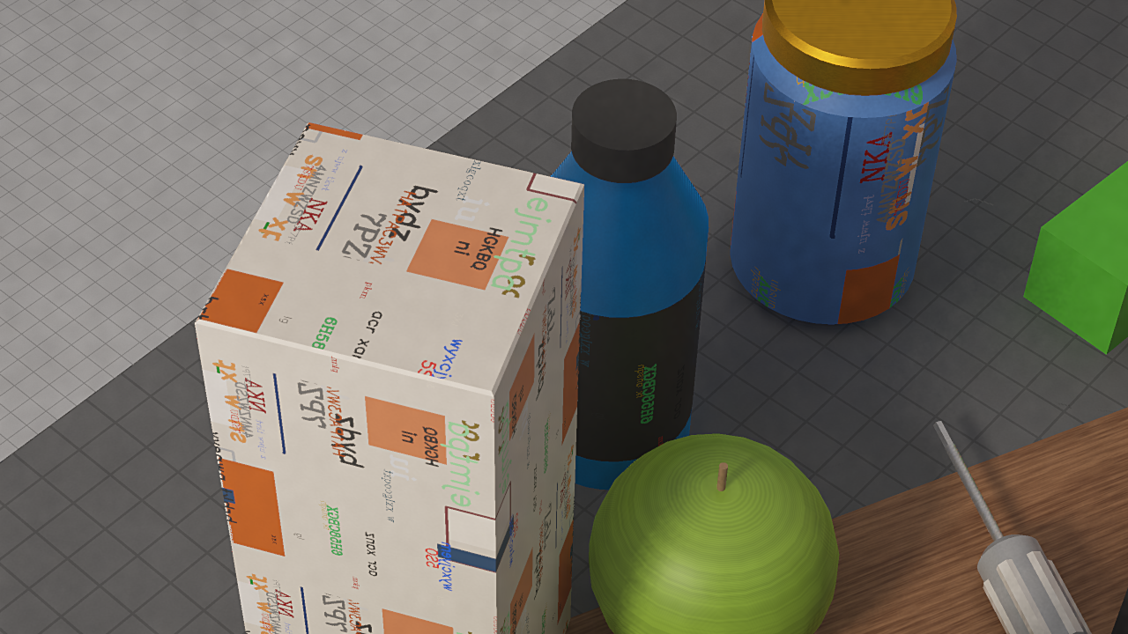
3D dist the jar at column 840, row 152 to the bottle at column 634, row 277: 10 cm
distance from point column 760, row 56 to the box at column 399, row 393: 24 cm
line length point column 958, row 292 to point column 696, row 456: 18 cm
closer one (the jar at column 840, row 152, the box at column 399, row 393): the box
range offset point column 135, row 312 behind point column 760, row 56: 96 cm
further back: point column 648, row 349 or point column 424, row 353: point column 648, row 349
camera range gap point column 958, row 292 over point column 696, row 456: 14 cm
